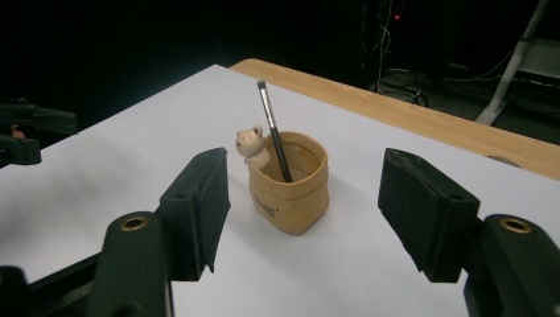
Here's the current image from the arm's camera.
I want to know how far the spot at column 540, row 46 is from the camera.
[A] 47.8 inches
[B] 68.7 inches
[A] 47.8 inches
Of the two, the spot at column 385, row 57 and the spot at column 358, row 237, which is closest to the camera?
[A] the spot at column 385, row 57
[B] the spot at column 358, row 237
[B] the spot at column 358, row 237
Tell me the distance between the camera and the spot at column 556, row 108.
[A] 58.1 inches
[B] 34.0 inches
[A] 58.1 inches
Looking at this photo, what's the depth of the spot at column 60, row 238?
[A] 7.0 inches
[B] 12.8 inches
[B] 12.8 inches
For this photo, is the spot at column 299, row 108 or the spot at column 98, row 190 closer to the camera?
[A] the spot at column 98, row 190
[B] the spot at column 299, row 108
[A] the spot at column 98, row 190
